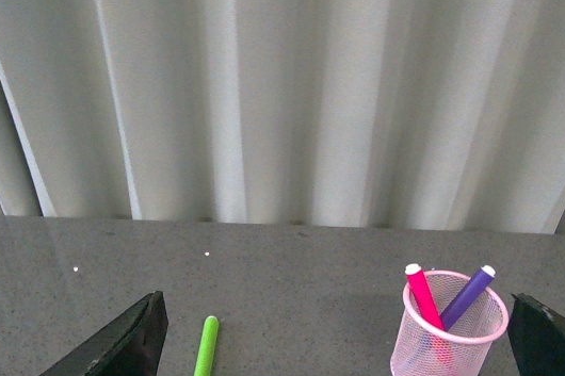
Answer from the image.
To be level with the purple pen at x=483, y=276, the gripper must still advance 8 inches.
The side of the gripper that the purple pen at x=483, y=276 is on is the right.
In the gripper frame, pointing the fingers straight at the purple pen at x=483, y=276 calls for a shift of 6 inches to the right and 6 inches down.
